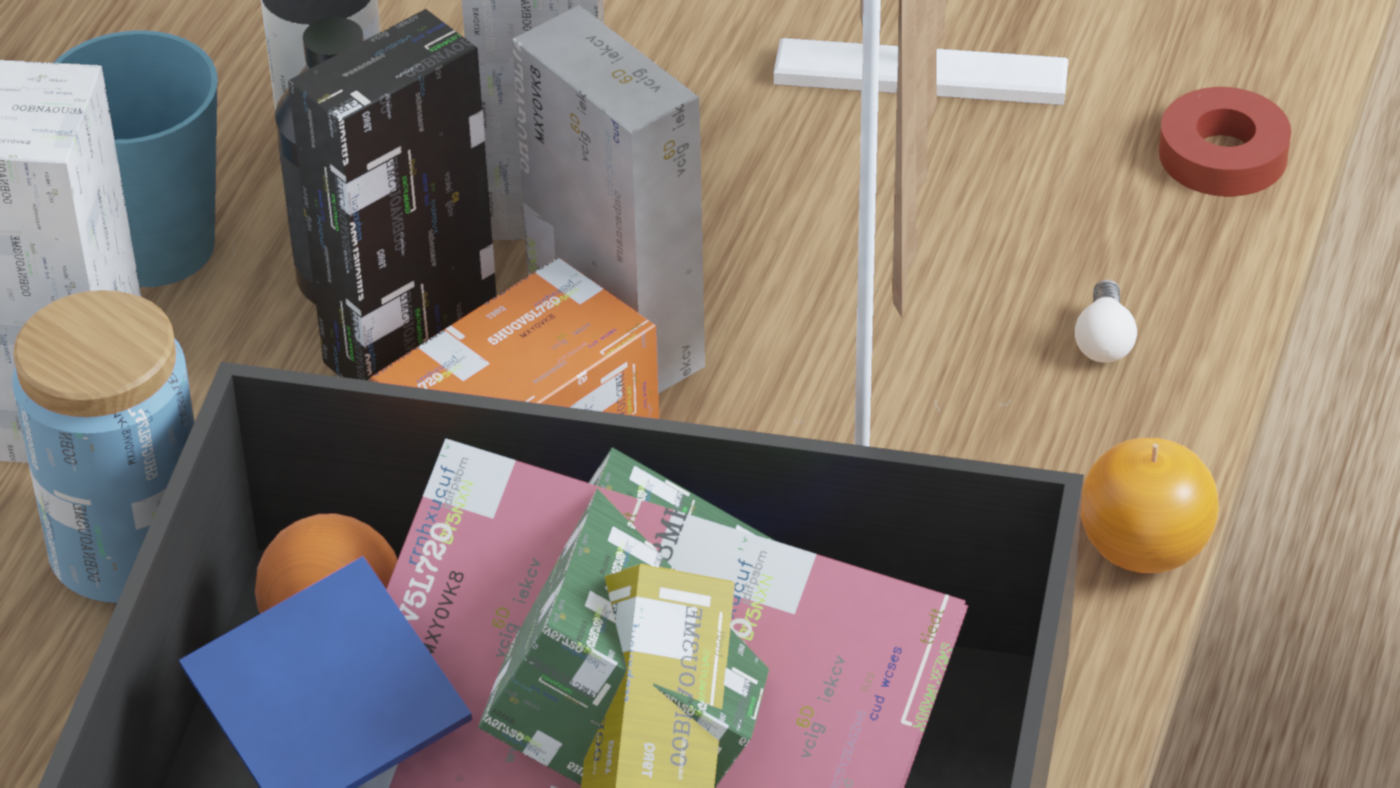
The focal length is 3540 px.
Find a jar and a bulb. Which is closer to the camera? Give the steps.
Jar: pixel (100, 429), depth ≈ 160.3 cm
Bulb: pixel (1105, 325), depth ≈ 177.7 cm
Comparison: 160.3 < 177.7
Closer to the camera: jar
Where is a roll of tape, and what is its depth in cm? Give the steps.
Pixel: (1222, 162)
Opposite edges: (1160, 134), (1288, 148)
Apparent size = sqrt((1288 - 1160)^2 + (148 - 134)^2) = 129 px
Real size ≈ 6.8 cm
Distance from the camera = focal length * real size / apparent size = 3540 * 6.8 / 129 = 186.6 cm
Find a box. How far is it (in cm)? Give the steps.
Pixel: (394, 192)
Opposite edges: (304, 206), (487, 183)
Apparent size = sqrt((487 - 304)^2 + (206 - 183)^2) = 184 px
Real size ≈ 9.2 cm
Distance from the camera = focal length * real size / apparent size = 3540 * 9.2 / 184 = 177.0 cm
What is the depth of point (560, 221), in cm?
176.0
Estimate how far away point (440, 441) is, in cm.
163.1
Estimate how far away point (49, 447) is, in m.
1.617
